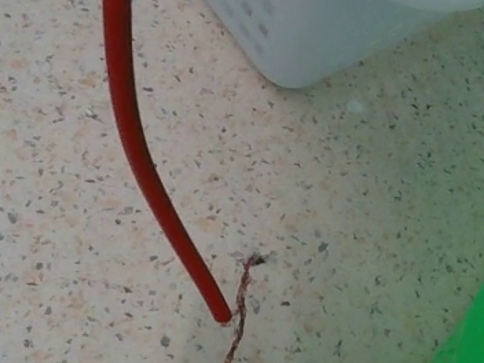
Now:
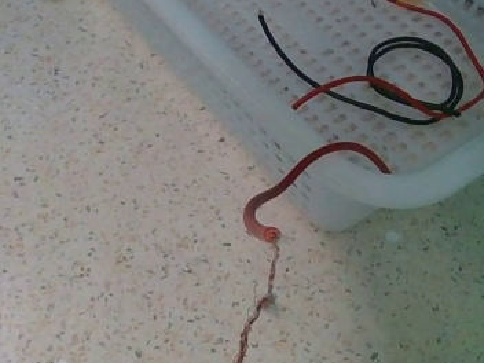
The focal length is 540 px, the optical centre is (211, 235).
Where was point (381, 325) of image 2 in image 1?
[334, 210]
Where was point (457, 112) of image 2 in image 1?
out of view
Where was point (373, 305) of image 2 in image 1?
[326, 186]
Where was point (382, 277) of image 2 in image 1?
[340, 153]
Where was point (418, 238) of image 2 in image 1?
[385, 113]
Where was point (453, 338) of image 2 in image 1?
[414, 234]
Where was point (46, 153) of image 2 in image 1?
out of view
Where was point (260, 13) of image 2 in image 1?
out of view
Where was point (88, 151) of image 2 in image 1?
out of view
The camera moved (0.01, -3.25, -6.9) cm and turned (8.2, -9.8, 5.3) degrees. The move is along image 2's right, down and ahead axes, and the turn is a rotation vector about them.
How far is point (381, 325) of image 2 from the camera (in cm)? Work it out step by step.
Match in image 1: (334, 210)
Lens distortion: small
With the camera's turn undone = (334, 210) rotated by (-8.2, 9.8, -5.3) degrees = (437, 272)
Shift in x = 437 - 381 = 56 px
Pixels from centre = 437 - 211 = 226 px
Depth = (focal length × move right - pixels from centre × move ahead) / shift = (540 × 0.01 - 226 × (-6.9)) / 56 = (5.4 - (-1559.4)) / 56 = 1564.8 / 56 = 27.9 cm
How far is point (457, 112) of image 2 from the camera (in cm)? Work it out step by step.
Match in image 1: out of view, so can't triangulate
Depth by eye ≈ 33.8 cm
